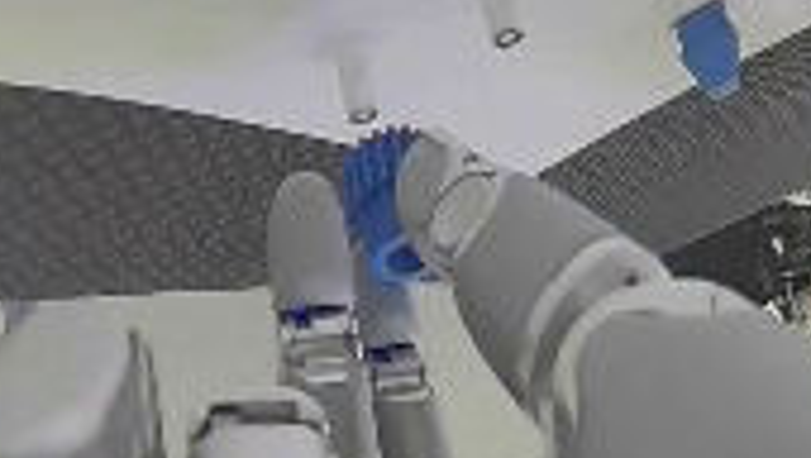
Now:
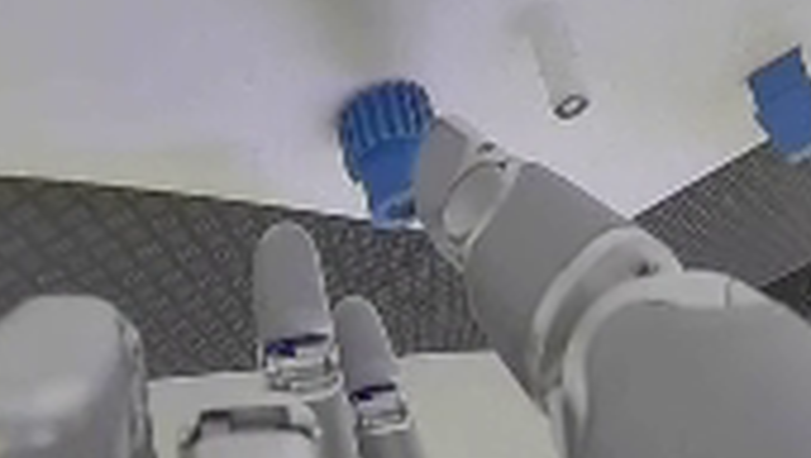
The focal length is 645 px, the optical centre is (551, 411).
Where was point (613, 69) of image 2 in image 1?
[547, 10]
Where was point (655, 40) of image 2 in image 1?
out of view
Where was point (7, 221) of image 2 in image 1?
[15, 130]
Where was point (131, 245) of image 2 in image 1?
[120, 158]
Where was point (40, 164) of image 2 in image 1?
[53, 77]
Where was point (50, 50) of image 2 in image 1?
out of view
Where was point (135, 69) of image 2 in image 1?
out of view
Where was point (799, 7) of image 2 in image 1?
out of view
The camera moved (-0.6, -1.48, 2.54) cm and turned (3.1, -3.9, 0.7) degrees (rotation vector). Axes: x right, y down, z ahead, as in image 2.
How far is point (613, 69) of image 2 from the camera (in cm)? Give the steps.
Same point in image 1: (547, 10)
Lens distortion: too large to triangulate
Depth: about 16.3 cm
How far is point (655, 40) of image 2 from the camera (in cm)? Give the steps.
Same point in image 1: out of view, so can't triangulate
Depth: about 15.6 cm
